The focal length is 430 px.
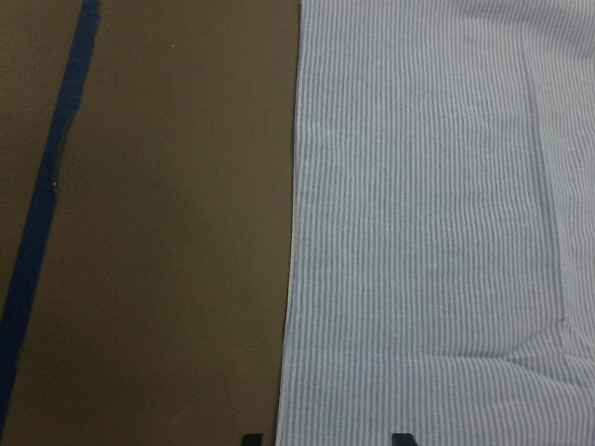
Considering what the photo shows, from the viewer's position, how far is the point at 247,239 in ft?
0.623

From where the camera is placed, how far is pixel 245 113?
0.676 ft

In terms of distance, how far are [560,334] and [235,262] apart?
0.152m

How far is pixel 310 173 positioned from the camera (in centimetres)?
20.2

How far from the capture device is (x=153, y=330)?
0.173 metres

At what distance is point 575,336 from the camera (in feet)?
0.660

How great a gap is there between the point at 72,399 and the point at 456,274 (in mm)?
168

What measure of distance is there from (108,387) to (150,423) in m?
0.021

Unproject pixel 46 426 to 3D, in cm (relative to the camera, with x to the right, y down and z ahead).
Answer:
(-9.2, 7.4, 15.8)

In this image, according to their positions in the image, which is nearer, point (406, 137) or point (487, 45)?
point (406, 137)

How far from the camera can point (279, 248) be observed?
191 millimetres

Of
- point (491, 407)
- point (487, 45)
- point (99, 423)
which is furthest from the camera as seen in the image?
point (487, 45)

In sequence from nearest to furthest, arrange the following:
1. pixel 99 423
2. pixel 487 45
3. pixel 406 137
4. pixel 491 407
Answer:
1. pixel 99 423
2. pixel 491 407
3. pixel 406 137
4. pixel 487 45

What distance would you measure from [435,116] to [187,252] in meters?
0.141

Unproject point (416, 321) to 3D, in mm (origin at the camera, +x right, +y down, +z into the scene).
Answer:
(52, 42, 190)

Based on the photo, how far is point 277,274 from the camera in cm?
18.8

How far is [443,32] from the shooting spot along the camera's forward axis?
0.238 metres

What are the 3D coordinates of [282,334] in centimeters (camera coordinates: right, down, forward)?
(-0.7, 4.6, 18.2)

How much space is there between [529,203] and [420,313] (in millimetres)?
84

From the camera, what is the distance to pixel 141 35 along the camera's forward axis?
0.682ft

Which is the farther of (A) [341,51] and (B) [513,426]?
(A) [341,51]

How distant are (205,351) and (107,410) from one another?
0.135 feet
